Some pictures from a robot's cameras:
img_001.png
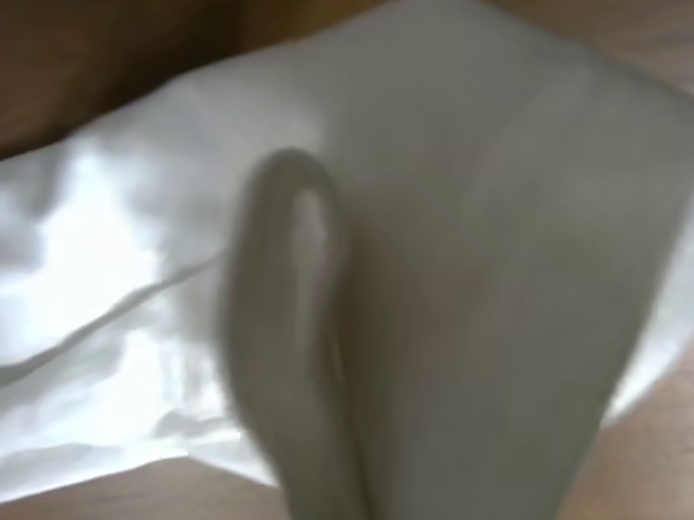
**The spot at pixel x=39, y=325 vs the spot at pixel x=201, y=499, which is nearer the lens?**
The spot at pixel x=39, y=325 is closest.

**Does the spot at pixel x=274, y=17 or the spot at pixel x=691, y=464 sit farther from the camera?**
My answer is the spot at pixel x=691, y=464.

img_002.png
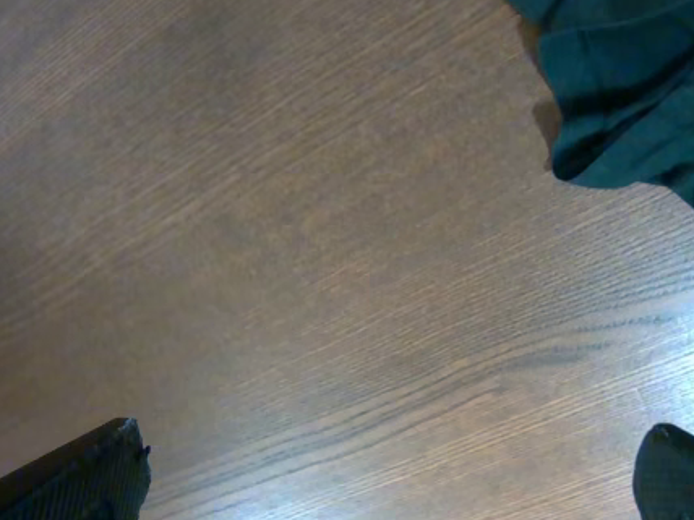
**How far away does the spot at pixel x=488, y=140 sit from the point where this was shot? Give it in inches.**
It's roughly 10.6 in from the lens.

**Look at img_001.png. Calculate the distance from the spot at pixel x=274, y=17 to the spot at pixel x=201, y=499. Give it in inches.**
Estimated: 9.2 in.

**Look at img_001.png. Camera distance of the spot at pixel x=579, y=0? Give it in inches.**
5.1 in.

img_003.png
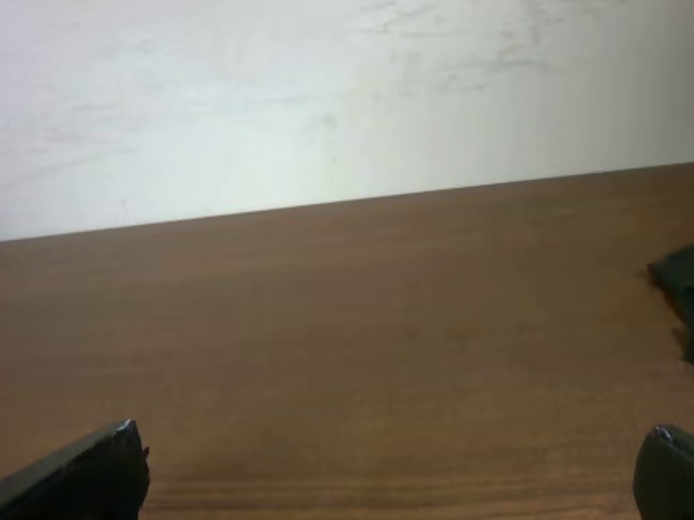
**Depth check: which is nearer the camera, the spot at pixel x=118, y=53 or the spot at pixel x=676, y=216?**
The spot at pixel x=676, y=216, by the look of it.

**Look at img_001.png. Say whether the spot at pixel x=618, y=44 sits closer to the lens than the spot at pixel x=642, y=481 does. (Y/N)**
Y

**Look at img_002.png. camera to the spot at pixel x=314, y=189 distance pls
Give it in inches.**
It's about 11.8 in away.

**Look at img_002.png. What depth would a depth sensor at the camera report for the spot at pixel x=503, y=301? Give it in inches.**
Depth: 11.2 in.

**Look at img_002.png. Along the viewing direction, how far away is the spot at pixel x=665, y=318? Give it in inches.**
Roughly 10.3 in.

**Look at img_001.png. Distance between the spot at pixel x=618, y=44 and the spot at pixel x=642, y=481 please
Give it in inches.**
The distance is about 7.3 in.

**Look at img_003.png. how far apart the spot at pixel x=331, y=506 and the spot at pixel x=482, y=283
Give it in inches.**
Best guess: 8.8 in.

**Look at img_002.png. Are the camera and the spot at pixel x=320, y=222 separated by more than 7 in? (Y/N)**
Y

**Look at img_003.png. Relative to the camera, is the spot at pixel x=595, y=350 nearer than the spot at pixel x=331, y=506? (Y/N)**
N

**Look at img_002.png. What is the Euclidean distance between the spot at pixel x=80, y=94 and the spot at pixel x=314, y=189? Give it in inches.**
It comes to 6.2 in.

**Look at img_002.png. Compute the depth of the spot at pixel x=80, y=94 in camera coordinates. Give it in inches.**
Maybe 12.9 in.

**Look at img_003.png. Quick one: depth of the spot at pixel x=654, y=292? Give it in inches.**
It's 15.1 in away.

